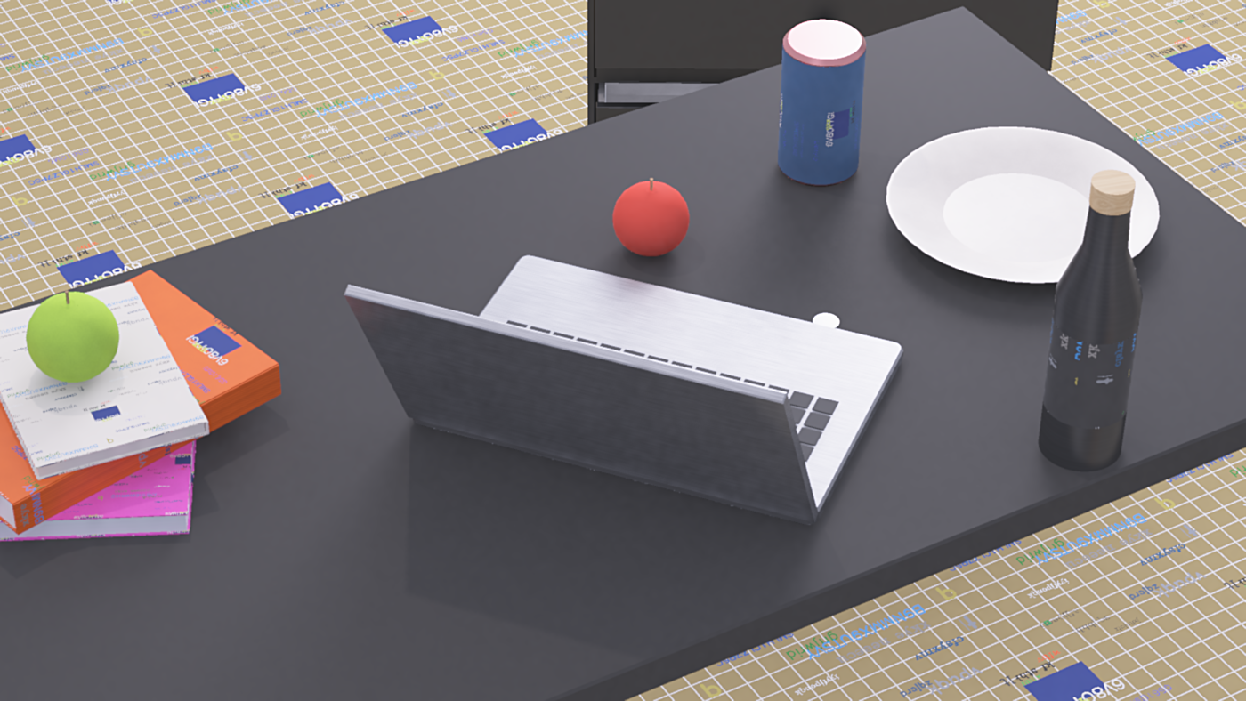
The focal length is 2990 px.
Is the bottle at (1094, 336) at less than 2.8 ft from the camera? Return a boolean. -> false
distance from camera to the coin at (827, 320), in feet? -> 7.5
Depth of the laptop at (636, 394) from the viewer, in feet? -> 6.5
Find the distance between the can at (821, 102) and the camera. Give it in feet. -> 7.8
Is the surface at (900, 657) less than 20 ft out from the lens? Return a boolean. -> true
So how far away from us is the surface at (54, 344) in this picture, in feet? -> 6.8
